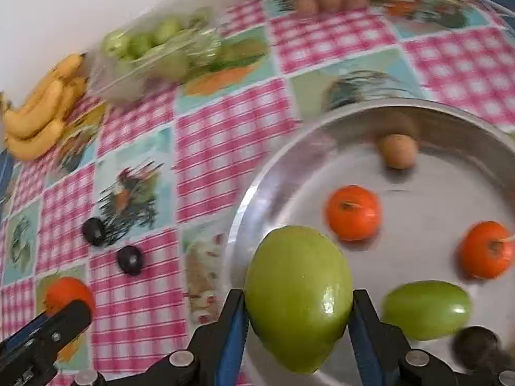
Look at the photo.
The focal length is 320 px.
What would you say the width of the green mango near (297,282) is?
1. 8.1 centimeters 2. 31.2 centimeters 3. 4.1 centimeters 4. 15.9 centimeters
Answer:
3.
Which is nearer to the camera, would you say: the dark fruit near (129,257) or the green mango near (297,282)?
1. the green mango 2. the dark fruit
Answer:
1.
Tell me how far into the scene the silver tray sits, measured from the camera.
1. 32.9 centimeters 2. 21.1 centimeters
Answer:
2.
